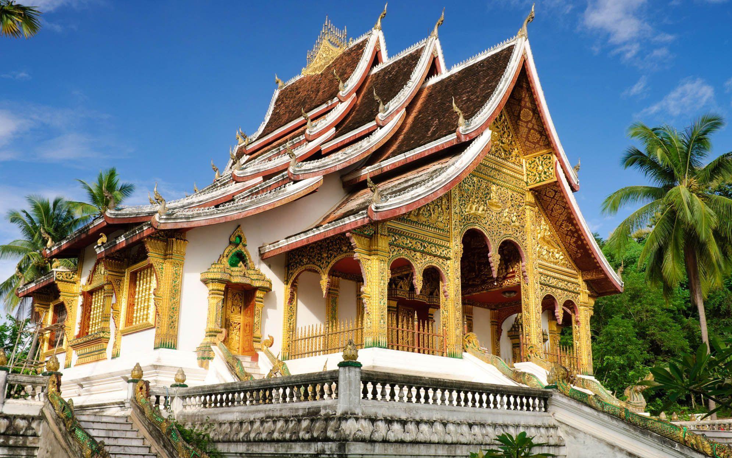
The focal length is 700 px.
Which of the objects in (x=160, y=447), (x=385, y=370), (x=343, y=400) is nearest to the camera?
(x=343, y=400)

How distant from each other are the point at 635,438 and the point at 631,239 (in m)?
15.3

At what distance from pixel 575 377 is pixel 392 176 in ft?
17.5

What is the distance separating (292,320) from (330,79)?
8.86 meters

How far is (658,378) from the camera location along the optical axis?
390 cm

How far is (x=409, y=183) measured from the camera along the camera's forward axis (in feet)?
42.7

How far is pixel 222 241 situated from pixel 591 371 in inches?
339

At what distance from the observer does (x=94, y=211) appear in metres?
26.2

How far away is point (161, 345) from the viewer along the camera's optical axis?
11.4 meters

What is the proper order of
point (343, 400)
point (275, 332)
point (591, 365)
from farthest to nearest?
1. point (591, 365)
2. point (275, 332)
3. point (343, 400)

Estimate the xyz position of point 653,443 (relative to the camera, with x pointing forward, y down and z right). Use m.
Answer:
(9.57, 2.93, 3.93)

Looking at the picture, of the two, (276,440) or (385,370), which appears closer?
(276,440)

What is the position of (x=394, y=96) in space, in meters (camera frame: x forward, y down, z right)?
(16.61, -3.10, 0.66)

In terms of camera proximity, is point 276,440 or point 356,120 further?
point 356,120

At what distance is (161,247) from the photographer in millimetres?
11856

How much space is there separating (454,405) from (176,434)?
359 cm

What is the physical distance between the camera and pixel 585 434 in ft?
32.9

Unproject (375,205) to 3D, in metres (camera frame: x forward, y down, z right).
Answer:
(11.16, -0.38, 0.15)

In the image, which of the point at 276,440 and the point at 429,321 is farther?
the point at 429,321

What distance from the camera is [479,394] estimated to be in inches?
366

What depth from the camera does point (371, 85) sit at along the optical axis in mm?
18315

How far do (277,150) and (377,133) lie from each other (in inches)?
121

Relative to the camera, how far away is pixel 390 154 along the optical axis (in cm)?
1467
